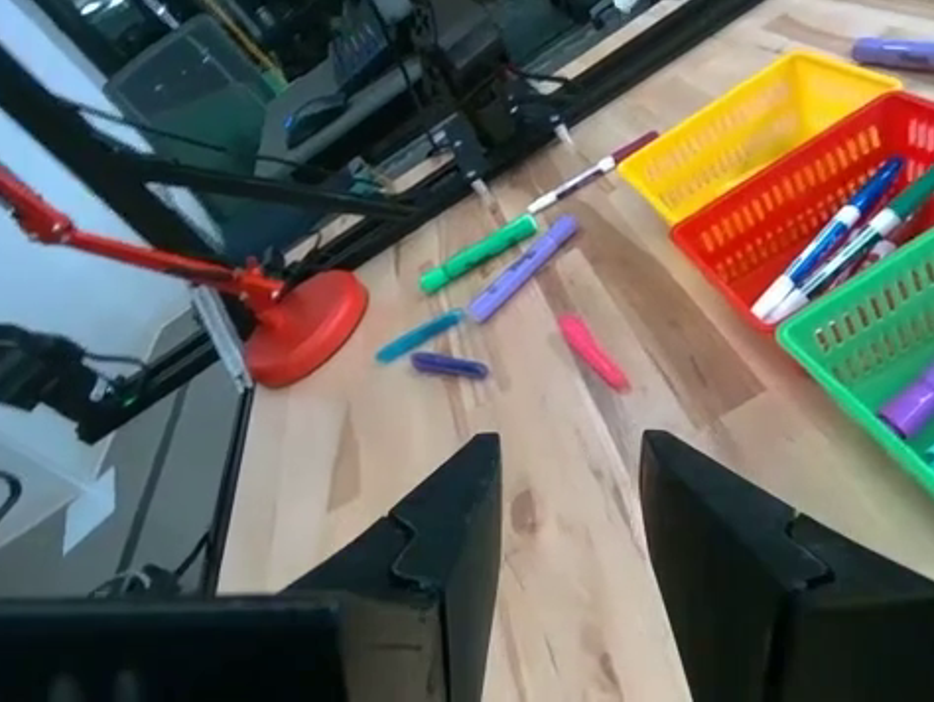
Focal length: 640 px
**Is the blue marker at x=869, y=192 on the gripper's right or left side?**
right

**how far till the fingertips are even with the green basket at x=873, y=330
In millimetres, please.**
around 186 mm

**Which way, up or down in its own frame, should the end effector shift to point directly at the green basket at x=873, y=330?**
down

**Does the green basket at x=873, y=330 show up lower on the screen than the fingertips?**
nope

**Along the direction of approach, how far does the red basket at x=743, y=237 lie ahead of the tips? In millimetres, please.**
around 293 mm

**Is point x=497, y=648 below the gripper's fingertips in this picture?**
yep

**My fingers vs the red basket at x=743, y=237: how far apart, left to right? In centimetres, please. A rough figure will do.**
13 cm to the right

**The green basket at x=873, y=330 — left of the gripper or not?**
nope

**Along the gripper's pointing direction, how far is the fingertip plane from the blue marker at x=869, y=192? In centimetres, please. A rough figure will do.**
around 28 cm

